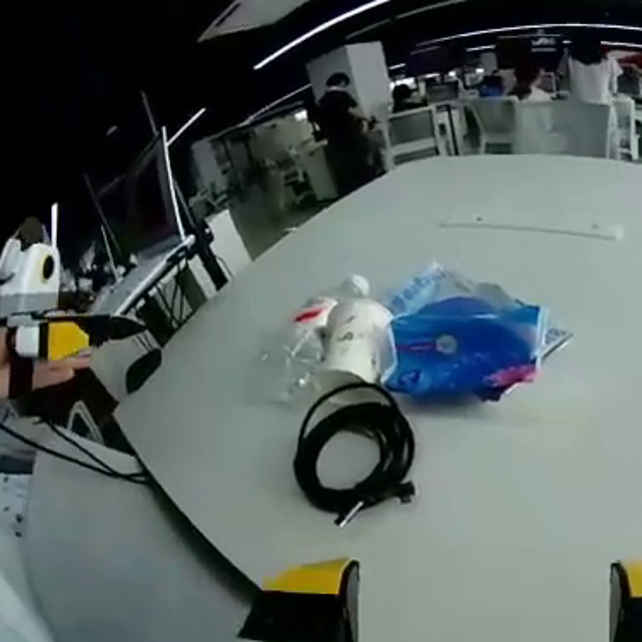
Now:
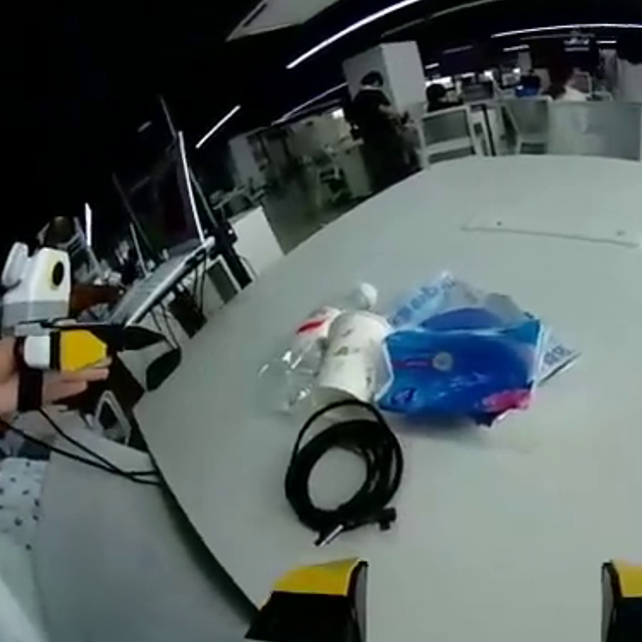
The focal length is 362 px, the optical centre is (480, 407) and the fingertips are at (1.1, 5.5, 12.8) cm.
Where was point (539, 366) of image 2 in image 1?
[541, 344]
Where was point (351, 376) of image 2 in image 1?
[356, 360]
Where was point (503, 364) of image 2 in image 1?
[506, 344]
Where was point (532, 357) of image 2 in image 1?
[534, 336]
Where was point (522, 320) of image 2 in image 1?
[514, 306]
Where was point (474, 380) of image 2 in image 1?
[478, 360]
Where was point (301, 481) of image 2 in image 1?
[309, 465]
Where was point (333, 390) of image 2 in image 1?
[341, 373]
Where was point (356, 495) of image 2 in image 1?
[371, 474]
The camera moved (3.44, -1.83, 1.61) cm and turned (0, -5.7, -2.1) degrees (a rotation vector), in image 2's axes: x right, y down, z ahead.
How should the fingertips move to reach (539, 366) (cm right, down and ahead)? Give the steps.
Match in image 1: (541, 344)
Lens distortion: small
Without the rotation = (541, 344) rotated by (0, 5.7, 2.1) degrees = (581, 346)
Disparity in x = 581 - 539 = 42 px
Pixels from centre = 581 - 480 = 101 px
Depth = (focal length * move right - pixels from centre * move ahead) / disparity = (362 * 3.44 - 101 * 1.61) / 42 = (1245.28 - 162.61) / 42 = 1082.67 / 42 = 25.8 cm
Right of the camera = (x - centre x) * depth / focal length = (539 - 480) * 25.8 / 362 = 4.2 cm
Down from the camera = (y - centre y) * depth / focal length = (366 - 407) * 25.8 / 362 = -2.9 cm
Offset = (right, down, depth) - fingertips = (4.2, -2.9, 25.8) - (1.1, 5.5, 12.8) = (3.1, -8.4, 13.0) cm
Is that point where the fingertips would close? no
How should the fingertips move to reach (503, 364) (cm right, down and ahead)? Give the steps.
Match in image 1: (506, 344)
Lens distortion: small
Without the rotation = (506, 344) rotated by (0, 5.7, 2.1) degrees = (545, 345)
Disparity in x = 545 - 503 = 42 px
Pixels from centre = 545 - 480 = 65 px
Depth = (focal length * move right - pixels from centre * move ahead) / disparity = (362 * 3.44 - 65 * 1.61) / 42 = (1245.28 - 104.65) / 42 = 1140.63 / 42 = 27.2 cm
Right of the camera = (x - centre x) * depth / focal length = (503 - 480) * 27.2 / 362 = 1.7 cm
Down from the camera = (y - centre y) * depth / focal length = (364 - 407) * 27.2 / 362 = -3.2 cm
Offset = (right, down, depth) - fingertips = (1.7, -3.2, 27.2) - (1.1, 5.5, 12.8) = (0.6, -8.7, 14.4) cm
Is that point where the fingertips would close? no
